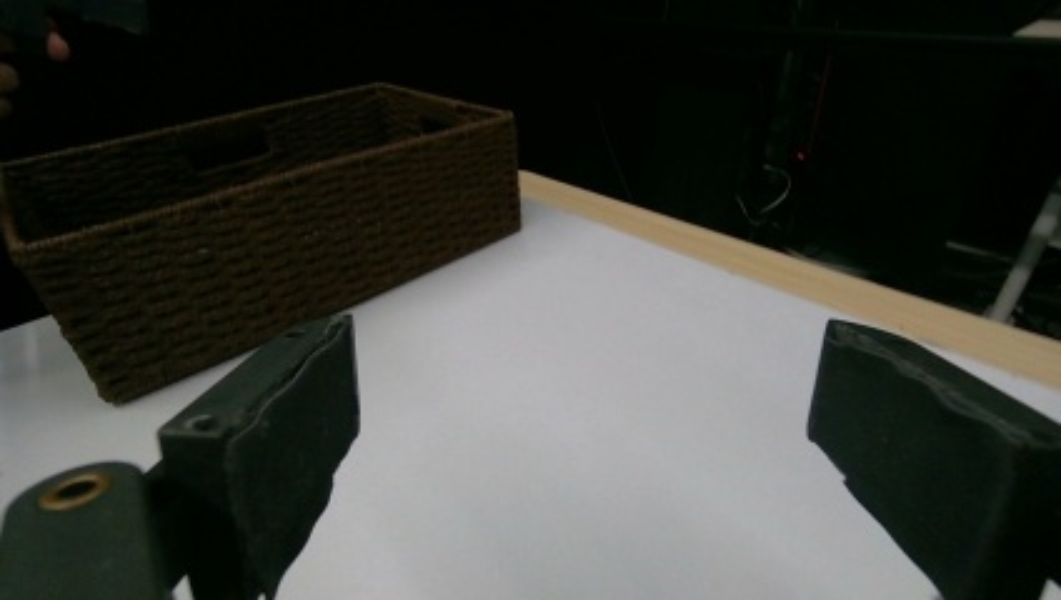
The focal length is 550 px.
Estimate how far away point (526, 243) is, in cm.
54.8
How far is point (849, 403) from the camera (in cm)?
8.7
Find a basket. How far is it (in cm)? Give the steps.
Position in the image: (274, 236)
Edges: (37, 288), (516, 184)
Apparent span = sqrt((516 - 37)**2 + (288 - 184)**2) = 490 px
Physical span ~ 37.2 cm
Depth = focal length * physical span / apparent span = 550 * 37.2 / 490 = 41.8 cm
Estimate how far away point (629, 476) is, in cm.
30.5
